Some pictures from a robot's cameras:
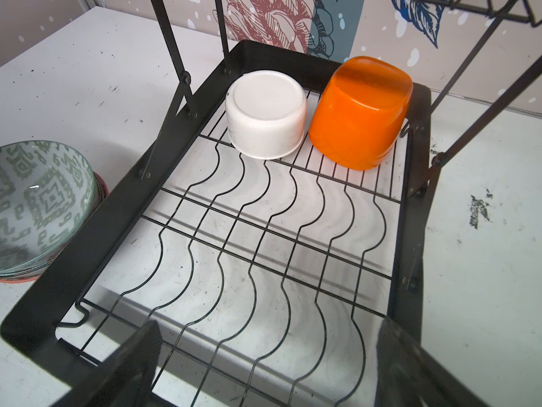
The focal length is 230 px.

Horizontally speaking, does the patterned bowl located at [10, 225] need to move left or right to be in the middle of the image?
right
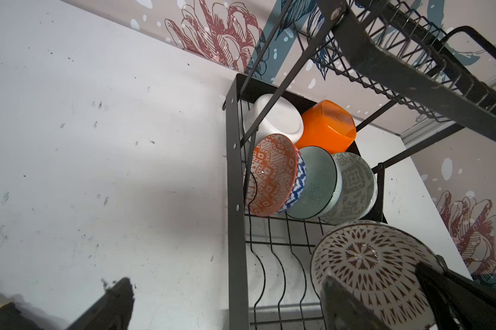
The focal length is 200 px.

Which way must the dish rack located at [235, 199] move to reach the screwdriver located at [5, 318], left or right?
left
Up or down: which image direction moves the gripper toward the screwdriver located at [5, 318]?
down
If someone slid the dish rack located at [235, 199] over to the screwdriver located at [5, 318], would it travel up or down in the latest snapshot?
down
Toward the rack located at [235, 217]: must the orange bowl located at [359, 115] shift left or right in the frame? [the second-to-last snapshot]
left
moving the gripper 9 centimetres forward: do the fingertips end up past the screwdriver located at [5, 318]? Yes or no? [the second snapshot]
Yes.
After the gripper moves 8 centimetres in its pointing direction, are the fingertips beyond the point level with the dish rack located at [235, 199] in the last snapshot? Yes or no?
No.
